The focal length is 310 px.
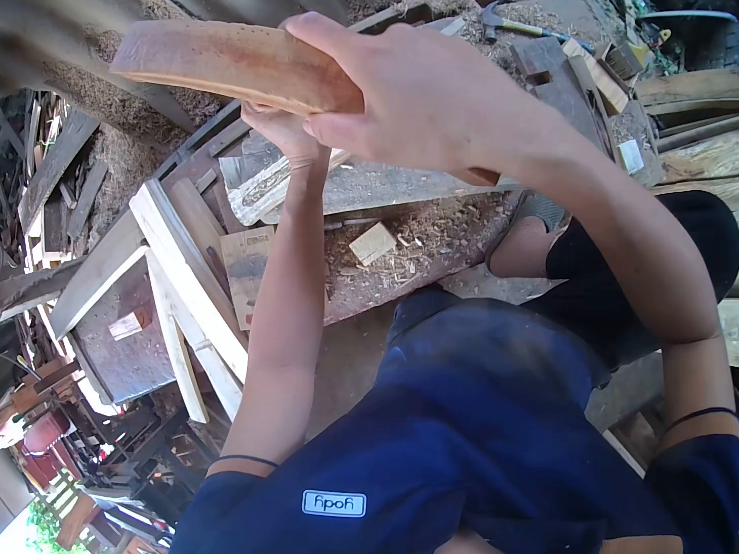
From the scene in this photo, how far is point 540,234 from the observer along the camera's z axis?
0.44 metres

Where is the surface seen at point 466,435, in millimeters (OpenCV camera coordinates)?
(63, 100, 172)

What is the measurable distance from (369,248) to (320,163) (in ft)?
1.03

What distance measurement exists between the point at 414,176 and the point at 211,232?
420 mm

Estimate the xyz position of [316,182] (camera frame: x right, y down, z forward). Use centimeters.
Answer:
(-4.8, -8.8, 27.7)

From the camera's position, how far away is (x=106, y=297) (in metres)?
0.73

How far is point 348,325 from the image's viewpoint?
1316mm

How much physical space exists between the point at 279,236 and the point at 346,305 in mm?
368

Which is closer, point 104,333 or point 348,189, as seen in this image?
point 348,189

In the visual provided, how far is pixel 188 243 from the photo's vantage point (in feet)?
1.83

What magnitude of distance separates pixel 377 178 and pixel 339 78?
11.17 inches

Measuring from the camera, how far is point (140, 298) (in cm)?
70.3

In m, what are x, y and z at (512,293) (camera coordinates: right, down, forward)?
(0.597, 0.064, 1.206)

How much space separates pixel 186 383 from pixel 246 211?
581 millimetres

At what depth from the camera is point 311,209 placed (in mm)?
284

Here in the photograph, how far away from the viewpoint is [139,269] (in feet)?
2.20

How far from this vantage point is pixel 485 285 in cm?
122.4

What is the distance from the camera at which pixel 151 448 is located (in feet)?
3.90

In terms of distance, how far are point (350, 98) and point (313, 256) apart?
16.5 cm
